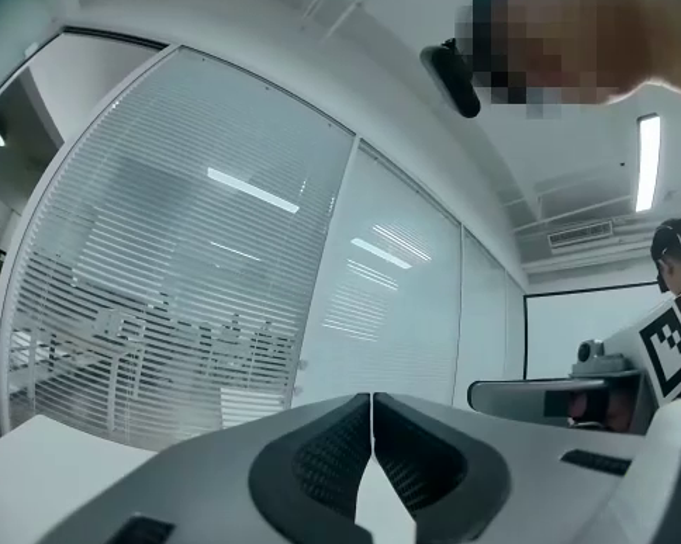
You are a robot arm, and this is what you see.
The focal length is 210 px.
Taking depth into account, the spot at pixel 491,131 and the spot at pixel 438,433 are 300 cm apart.
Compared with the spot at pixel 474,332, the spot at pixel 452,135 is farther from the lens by 66 cm.
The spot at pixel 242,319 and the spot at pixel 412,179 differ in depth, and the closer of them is the spot at pixel 242,319.
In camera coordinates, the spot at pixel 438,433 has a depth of 6 cm.
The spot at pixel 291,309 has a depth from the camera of 79 cm.
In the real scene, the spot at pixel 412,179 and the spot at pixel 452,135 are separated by 152 cm, point to point.
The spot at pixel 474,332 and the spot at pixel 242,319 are 168 cm apart.
